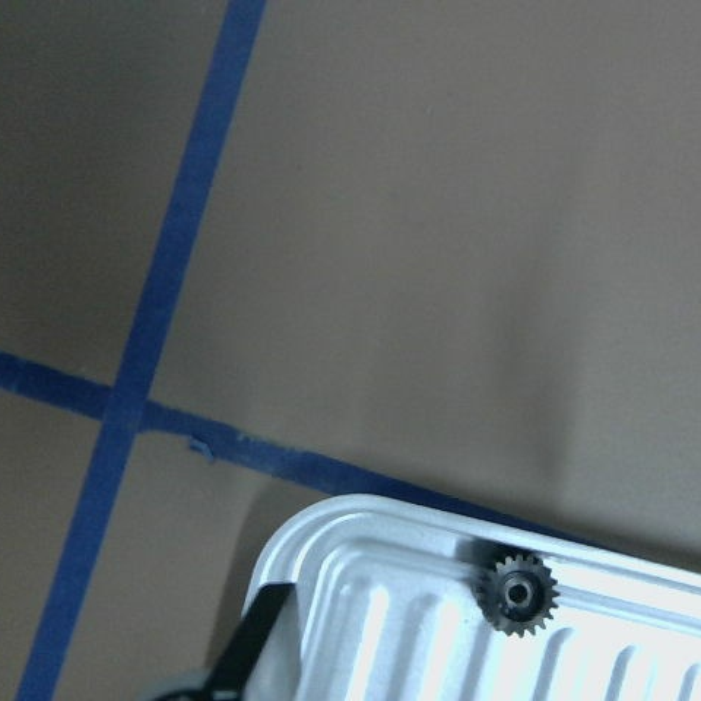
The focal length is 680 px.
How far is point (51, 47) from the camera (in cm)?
18.7
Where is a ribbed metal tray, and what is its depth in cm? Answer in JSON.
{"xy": [390, 627], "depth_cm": 19.2}
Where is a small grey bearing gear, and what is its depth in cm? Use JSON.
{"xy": [516, 592], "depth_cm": 18.8}
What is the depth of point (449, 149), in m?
0.191
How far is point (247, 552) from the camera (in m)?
0.193
